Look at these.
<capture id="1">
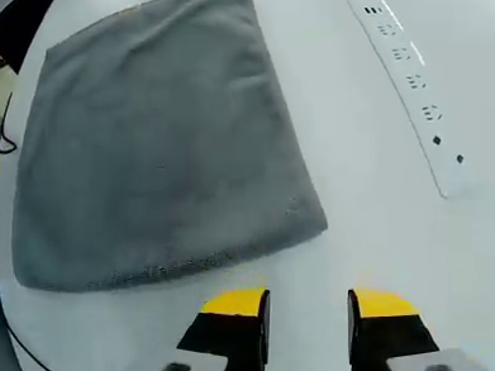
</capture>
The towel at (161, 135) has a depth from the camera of 243 mm.
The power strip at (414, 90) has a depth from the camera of 234 mm.
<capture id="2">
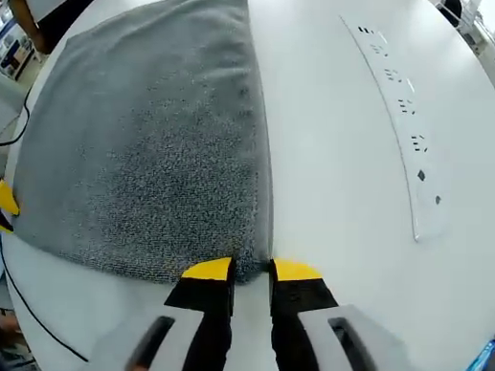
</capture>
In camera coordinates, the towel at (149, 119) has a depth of 145 mm.
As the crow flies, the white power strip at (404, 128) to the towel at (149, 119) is 233 mm.
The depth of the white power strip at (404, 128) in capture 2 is 147 mm.
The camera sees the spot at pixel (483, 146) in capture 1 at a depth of 209 mm.
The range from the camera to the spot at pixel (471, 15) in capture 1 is 264 mm.
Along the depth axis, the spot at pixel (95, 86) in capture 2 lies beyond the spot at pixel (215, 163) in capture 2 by 26 mm.
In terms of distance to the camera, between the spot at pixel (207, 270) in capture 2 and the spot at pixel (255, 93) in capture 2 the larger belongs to the spot at pixel (255, 93) in capture 2.
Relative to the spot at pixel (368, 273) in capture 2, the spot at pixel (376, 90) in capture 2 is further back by 32 mm.
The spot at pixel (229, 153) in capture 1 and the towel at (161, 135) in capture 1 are 71 mm apart.
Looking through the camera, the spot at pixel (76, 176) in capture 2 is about 136 mm away.
